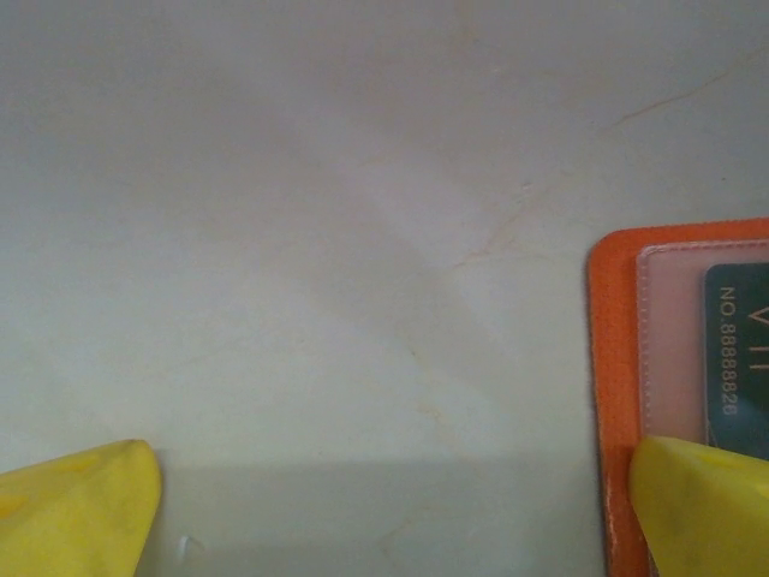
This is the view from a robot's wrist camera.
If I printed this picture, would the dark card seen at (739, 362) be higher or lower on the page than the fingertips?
In the picture, the dark card seen at (739, 362) appears higher than the fingertips.

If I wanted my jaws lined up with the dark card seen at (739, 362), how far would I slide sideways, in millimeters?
It's 70 mm to the right.

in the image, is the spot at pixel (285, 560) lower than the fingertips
Yes.

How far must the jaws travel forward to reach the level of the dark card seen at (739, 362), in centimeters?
The dark card seen at (739, 362) is 1.0 cm ahead.

